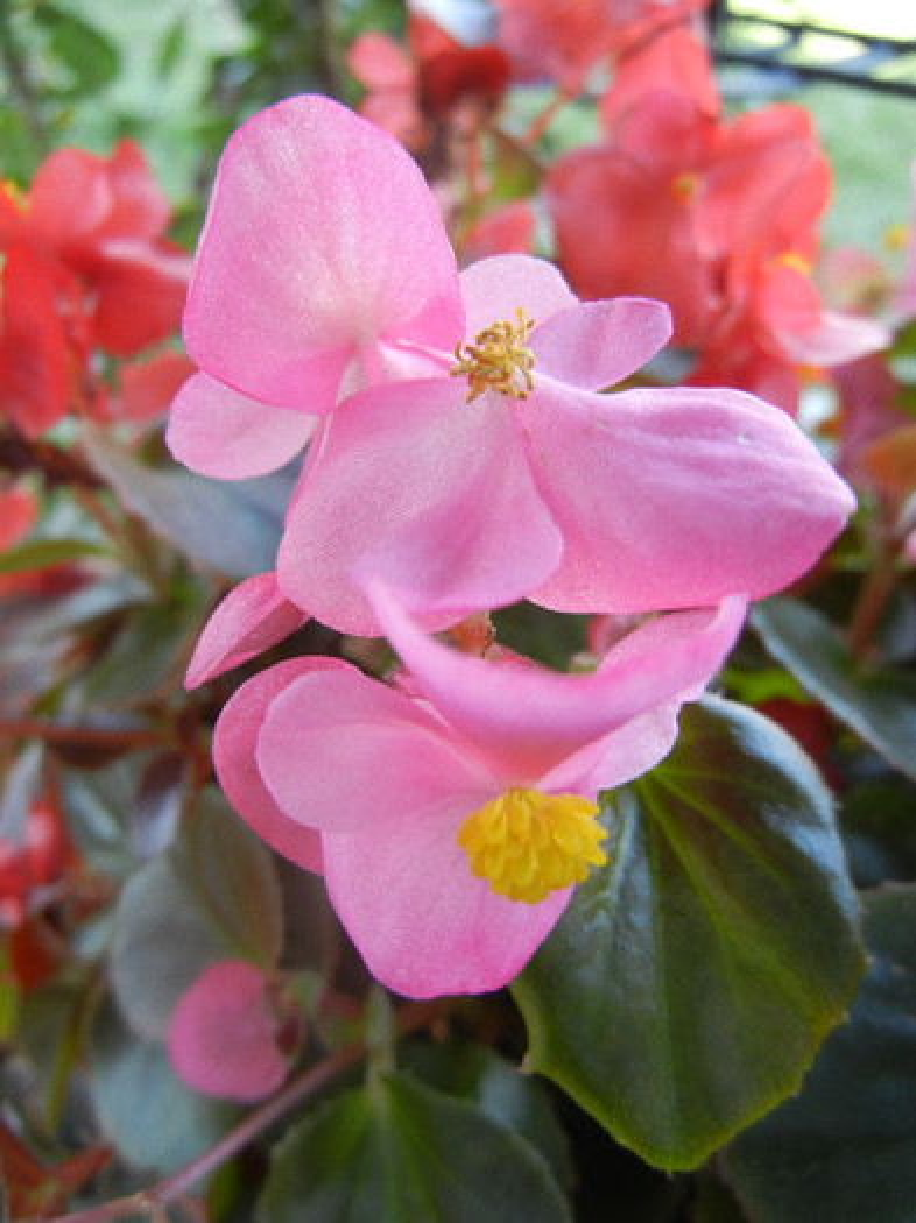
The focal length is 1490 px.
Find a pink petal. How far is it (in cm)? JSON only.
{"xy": [548, 697], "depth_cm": 7.9}
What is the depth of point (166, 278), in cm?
16.1
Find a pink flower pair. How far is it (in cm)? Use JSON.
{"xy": [451, 539], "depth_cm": 9.1}
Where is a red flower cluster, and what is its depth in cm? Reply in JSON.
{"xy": [705, 222], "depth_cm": 15.3}
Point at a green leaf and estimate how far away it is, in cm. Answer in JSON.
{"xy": [700, 942], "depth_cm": 10.7}
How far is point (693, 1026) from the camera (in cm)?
10.4
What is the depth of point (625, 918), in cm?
10.7
